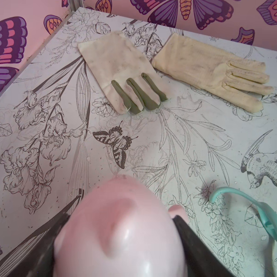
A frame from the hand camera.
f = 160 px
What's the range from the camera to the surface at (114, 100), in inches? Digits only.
12.9
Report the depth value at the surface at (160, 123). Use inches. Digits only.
12.7
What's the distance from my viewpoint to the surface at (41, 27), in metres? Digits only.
0.415
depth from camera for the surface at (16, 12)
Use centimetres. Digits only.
34.0
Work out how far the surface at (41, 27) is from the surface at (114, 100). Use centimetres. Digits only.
33.0
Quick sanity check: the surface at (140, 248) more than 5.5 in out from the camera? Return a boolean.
false
